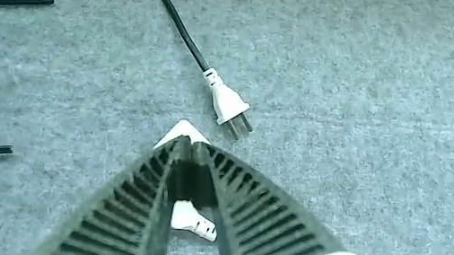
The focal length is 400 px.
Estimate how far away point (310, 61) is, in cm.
34.1
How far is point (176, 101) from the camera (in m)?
0.285
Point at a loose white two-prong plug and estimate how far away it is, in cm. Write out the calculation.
Position in the image: (226, 104)
Edges: (216, 112), (237, 92)
Size in pixels = √((237 − 216)² + (112 − 92)²) = 29 px
Real size ≈ 2.1 cm
Distance = focal length × real size / size in pixels = 400 × 2.1 / 29 = 29.0 cm
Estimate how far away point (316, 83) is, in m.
0.332
